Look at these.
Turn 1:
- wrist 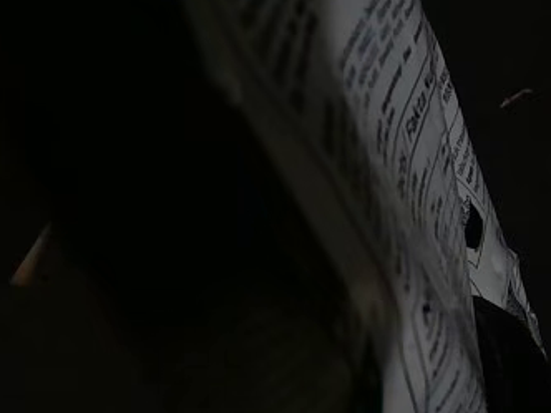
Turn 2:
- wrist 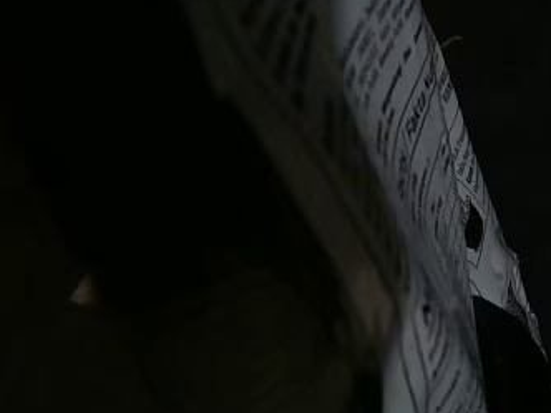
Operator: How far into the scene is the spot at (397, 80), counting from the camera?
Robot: 6.9 centimetres.
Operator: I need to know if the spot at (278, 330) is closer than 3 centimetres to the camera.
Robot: No.
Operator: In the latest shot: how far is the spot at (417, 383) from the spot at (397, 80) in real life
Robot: 3.0 centimetres.
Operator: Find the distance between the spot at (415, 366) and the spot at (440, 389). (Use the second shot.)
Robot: 0.4 centimetres.
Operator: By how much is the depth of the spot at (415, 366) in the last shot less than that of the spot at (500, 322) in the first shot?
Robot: 2.1 centimetres.
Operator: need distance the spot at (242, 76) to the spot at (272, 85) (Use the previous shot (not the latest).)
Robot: 0.4 centimetres.
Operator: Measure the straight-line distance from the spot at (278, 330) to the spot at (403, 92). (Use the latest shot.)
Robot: 2.8 centimetres.
